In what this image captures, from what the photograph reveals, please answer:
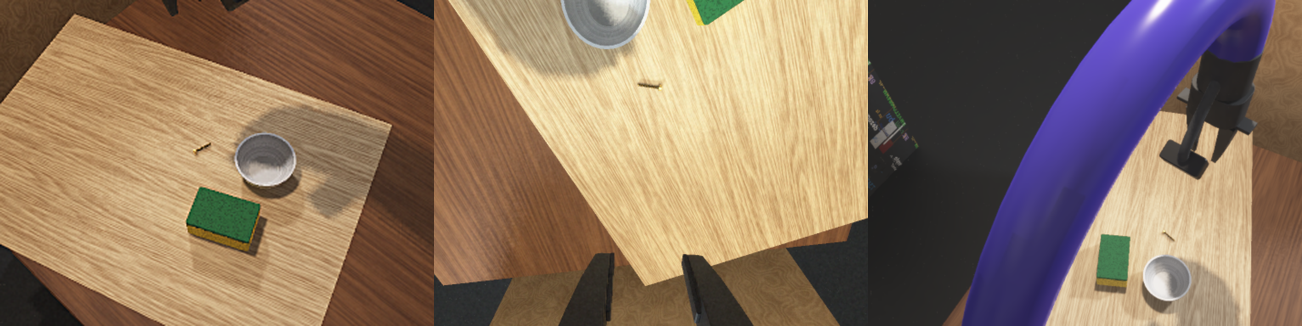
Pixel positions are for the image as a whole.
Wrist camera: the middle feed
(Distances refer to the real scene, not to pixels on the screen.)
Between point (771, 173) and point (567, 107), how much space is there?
1.003ft

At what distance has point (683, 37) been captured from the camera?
1.038 feet

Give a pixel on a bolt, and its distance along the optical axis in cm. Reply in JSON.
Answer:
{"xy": [652, 86], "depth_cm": 33.3}

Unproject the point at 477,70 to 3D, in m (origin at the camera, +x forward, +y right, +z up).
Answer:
(0.313, -0.215, 0.114)

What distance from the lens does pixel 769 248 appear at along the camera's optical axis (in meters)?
0.472

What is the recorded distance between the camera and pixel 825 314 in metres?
0.559

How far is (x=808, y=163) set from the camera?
40.1cm

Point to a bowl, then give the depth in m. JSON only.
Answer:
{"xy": [605, 1], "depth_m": 0.291}

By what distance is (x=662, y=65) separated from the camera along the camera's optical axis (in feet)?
1.074

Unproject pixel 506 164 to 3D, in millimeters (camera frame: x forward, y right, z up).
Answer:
(370, -216, -2)

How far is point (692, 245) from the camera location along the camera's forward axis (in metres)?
0.460

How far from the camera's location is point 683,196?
0.413m

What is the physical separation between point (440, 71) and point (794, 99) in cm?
44.7

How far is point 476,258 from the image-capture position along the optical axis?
44.8 centimetres
